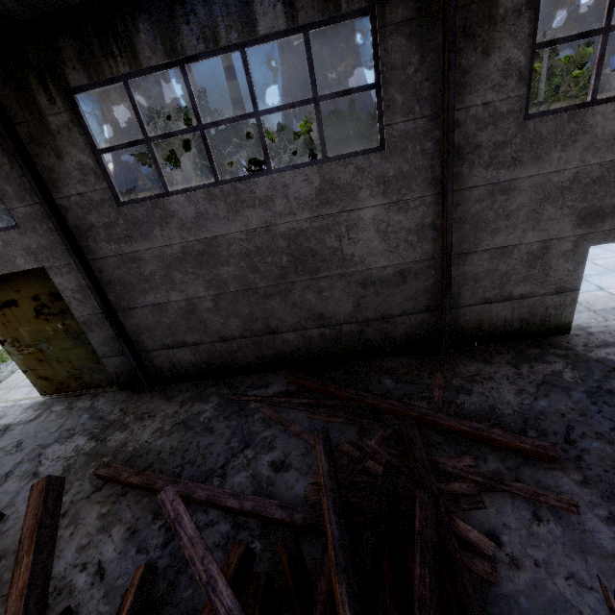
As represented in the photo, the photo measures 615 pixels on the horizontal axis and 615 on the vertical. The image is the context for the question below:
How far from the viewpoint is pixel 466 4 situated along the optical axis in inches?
189

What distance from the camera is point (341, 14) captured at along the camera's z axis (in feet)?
16.3

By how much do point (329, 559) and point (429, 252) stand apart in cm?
566

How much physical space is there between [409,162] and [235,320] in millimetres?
5171

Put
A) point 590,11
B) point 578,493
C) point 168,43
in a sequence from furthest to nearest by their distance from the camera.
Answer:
point 590,11, point 168,43, point 578,493

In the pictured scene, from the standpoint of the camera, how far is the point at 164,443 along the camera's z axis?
6863 mm

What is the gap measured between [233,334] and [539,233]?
23.7ft

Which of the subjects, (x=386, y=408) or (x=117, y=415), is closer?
(x=386, y=408)

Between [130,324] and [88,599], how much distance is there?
208 inches

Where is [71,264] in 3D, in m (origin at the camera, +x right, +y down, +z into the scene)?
(-5.50, -1.00, 7.17)

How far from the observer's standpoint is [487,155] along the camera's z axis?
573 centimetres

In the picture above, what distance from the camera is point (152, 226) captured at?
6.66m

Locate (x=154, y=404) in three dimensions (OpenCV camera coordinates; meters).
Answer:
(-4.06, 2.56, 8.15)

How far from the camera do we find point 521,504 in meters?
4.48

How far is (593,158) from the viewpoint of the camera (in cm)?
568

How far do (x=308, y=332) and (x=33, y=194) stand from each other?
6.66 meters

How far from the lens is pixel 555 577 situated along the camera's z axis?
147 inches

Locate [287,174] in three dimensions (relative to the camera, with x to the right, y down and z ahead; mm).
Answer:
(-387, -2617, 6047)

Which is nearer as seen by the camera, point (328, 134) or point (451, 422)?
point (451, 422)

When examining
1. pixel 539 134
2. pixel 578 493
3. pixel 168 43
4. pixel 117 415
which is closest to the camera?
pixel 578 493

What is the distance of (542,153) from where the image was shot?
5.68 m

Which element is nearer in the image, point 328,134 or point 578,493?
point 578,493

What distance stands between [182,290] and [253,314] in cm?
177
